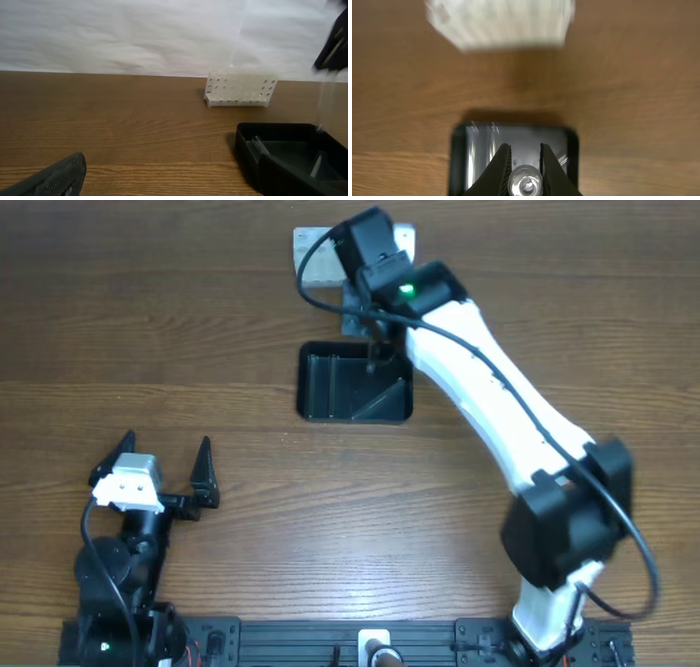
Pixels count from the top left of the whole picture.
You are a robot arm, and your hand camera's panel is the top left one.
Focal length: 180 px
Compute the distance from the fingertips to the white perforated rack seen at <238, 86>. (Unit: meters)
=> approx 0.411 meters
